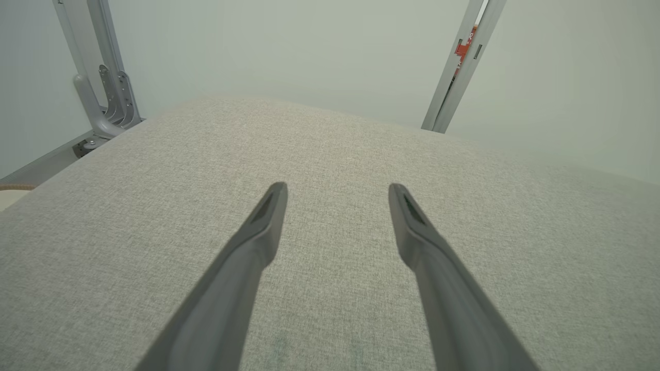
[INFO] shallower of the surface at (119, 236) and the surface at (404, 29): surface at (119, 236)
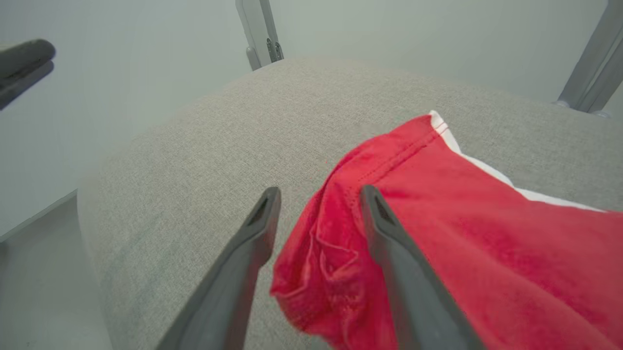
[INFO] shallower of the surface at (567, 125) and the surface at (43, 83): surface at (567, 125)
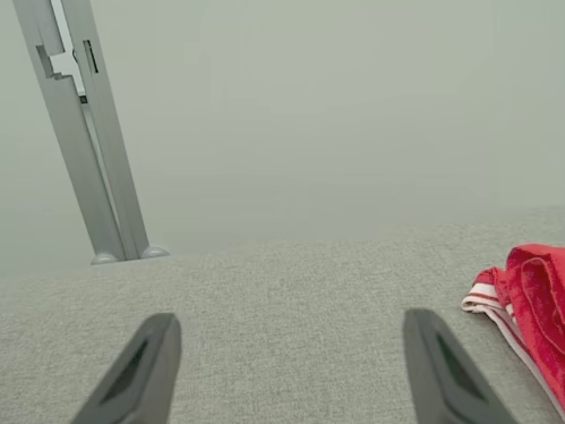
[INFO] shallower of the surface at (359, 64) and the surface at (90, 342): surface at (90, 342)
